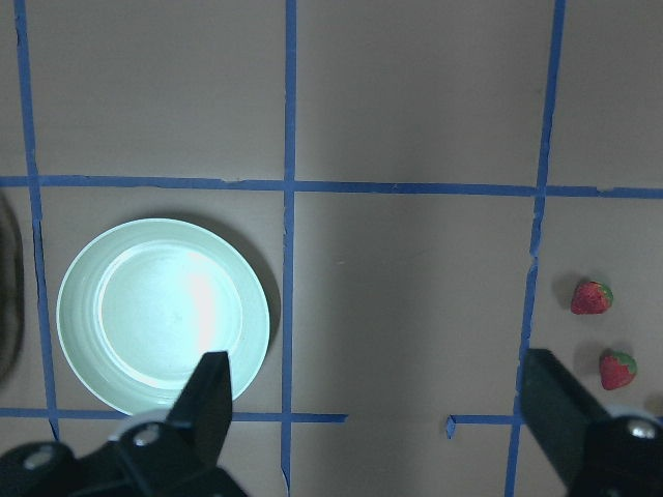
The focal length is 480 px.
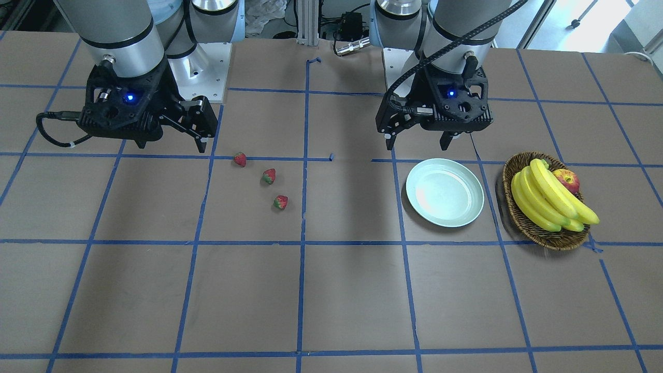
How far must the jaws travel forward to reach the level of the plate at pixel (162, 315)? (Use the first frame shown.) 29.2cm
